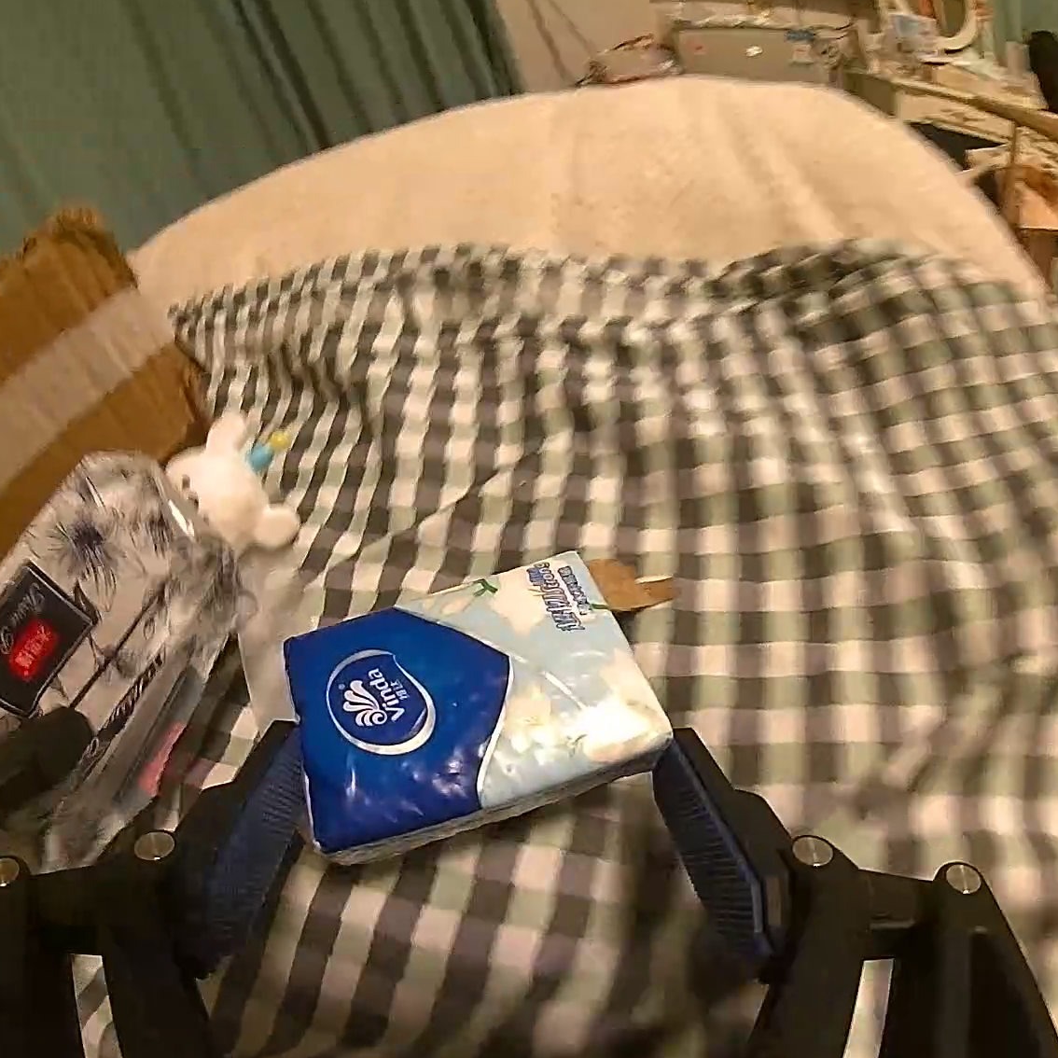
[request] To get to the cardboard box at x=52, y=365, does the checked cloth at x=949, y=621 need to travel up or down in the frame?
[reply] up
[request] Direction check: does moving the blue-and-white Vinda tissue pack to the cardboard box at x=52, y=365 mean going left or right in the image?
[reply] left
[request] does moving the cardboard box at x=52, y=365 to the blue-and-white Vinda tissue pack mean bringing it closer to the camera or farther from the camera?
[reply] closer
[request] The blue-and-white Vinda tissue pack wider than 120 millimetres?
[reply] no
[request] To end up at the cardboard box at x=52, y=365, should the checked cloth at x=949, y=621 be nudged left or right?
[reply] left
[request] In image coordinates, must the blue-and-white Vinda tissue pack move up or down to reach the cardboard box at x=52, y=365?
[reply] up
